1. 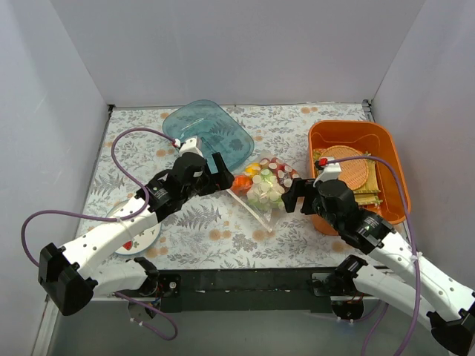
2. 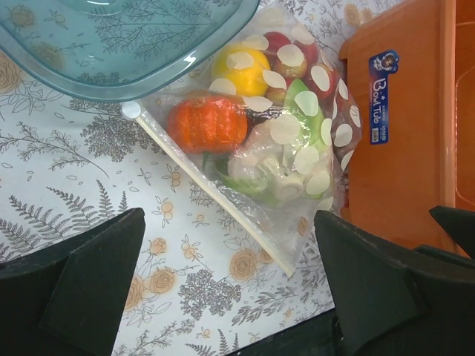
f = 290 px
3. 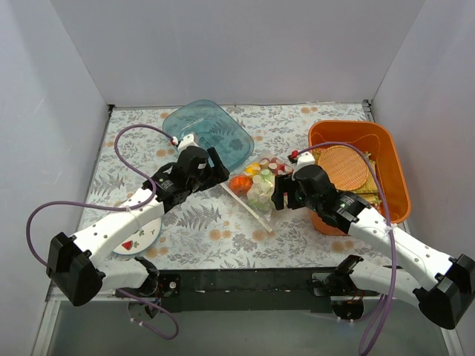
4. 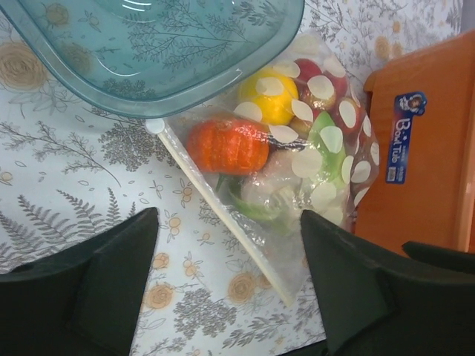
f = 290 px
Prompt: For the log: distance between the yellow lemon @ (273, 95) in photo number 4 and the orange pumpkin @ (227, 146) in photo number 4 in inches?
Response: 2.8

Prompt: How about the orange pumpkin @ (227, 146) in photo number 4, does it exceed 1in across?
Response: Yes.

